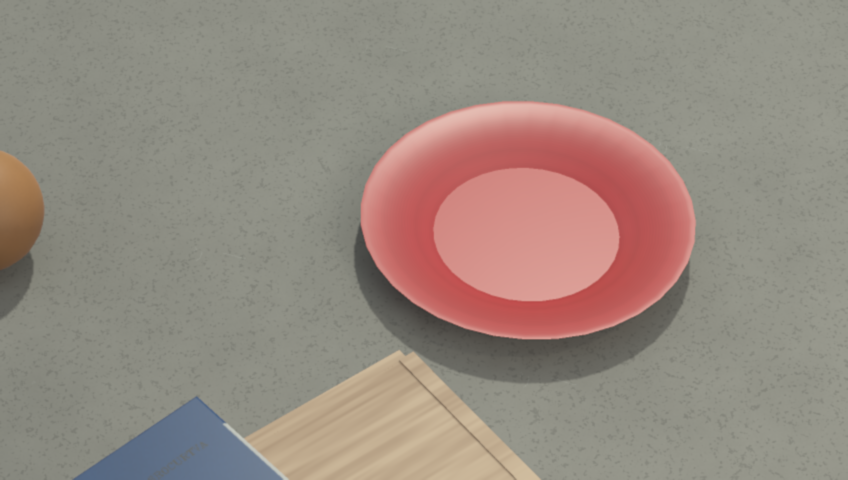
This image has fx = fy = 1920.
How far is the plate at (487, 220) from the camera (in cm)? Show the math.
Actual span ≈ 15.3 cm
Endpoints: (361, 220), (694, 220)
Span in pixels = 694 − 361 = 333 px
Depth = focal length × actual span / span in pixels = 1920 × 15.3 / 333 = 88.2 cm
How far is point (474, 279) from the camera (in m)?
0.871
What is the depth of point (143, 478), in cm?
44.0
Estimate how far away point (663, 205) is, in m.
0.892
